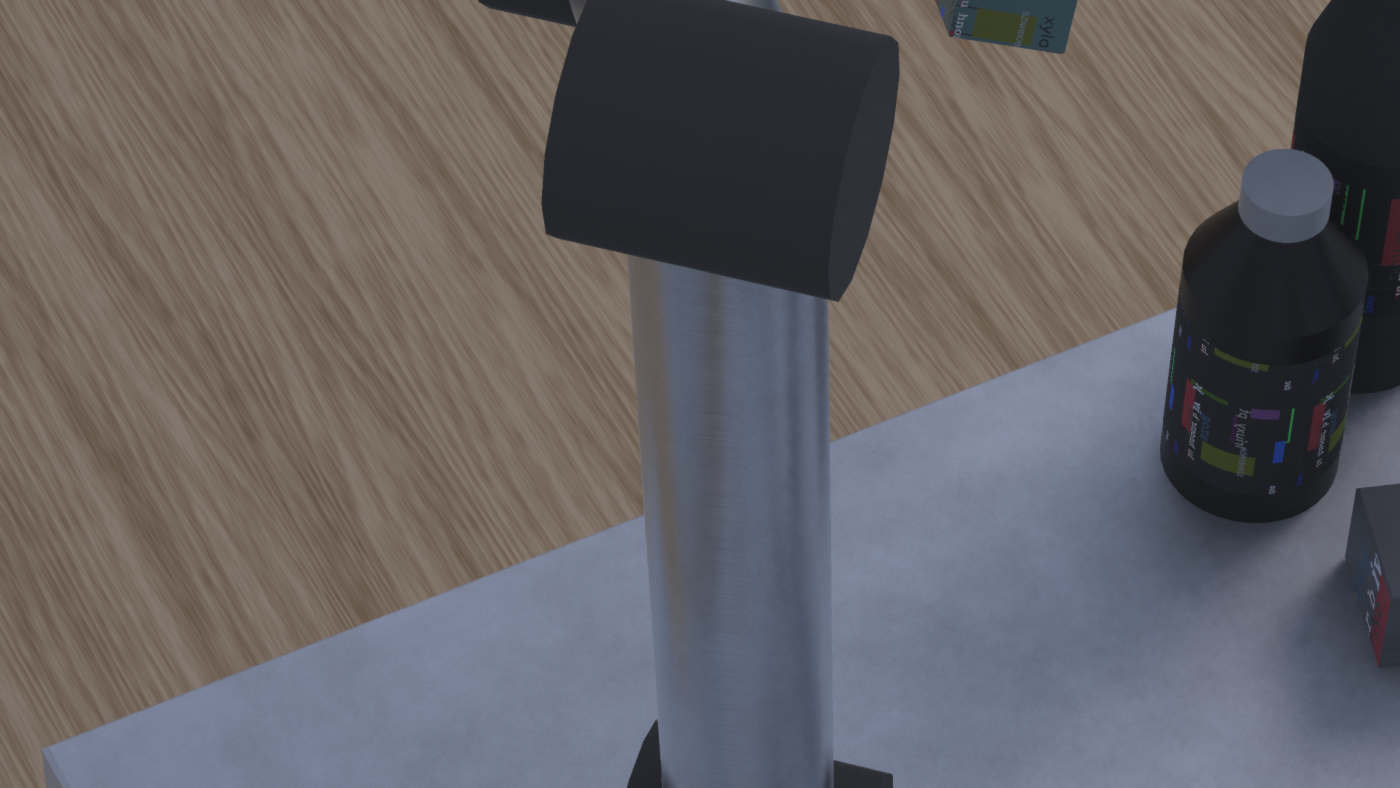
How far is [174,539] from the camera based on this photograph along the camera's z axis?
2.898 meters

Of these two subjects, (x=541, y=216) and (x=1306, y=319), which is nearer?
(x=1306, y=319)

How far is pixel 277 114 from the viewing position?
10.177 feet

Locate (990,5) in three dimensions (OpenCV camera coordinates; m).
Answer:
(0.089, -0.119, 1.667)

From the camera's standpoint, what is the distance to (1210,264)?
180.0 centimetres

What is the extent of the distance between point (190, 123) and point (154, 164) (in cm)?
3.7

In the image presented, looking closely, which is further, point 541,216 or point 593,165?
point 541,216

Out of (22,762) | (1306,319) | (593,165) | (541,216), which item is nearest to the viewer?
(593,165)

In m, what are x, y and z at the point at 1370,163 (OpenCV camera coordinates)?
(0.223, -0.077, 1.817)

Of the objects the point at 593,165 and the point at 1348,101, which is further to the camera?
the point at 1348,101

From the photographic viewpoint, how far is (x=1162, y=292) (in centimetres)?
302.4

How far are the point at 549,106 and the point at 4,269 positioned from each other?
326 millimetres

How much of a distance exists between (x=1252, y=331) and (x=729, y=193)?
1.737 feet

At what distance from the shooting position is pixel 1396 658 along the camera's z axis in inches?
71.71

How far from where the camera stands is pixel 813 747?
155.0 cm

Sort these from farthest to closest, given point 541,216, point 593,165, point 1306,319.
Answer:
1. point 541,216
2. point 1306,319
3. point 593,165

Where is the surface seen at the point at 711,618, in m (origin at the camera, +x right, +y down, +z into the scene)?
(0.003, 0.061, 1.472)

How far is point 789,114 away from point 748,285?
0.061 meters

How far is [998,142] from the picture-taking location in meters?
3.096

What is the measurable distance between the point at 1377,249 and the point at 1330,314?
61 mm

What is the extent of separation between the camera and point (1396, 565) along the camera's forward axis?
1805 mm

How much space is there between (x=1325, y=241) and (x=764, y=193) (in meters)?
0.533

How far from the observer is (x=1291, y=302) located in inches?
70.44
